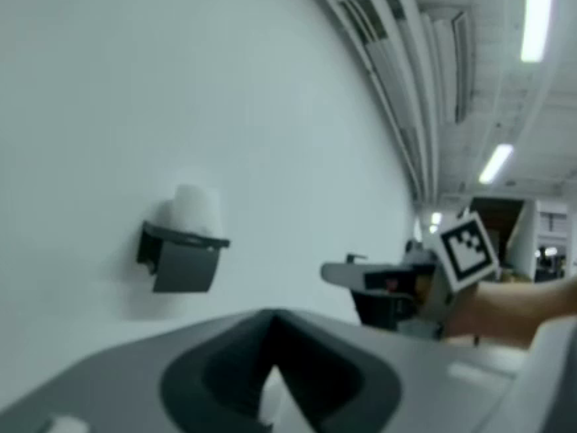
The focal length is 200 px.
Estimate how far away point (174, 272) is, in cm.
35.4
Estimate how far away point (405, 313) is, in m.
0.185
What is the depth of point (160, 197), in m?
0.411
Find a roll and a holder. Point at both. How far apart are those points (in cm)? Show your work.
Roll: at (195, 208), depth ≈ 38.2 cm
Holder: at (180, 260), depth ≈ 36.0 cm
Gap in the image plane ≈ 10.3 cm
Depth gap = 38.2 − 36.0 = 2.2 cm
Straight-line distance = √(gap in the image plane² + depth gap²) = √(10.3² + 2.2²) = 10.5 cm
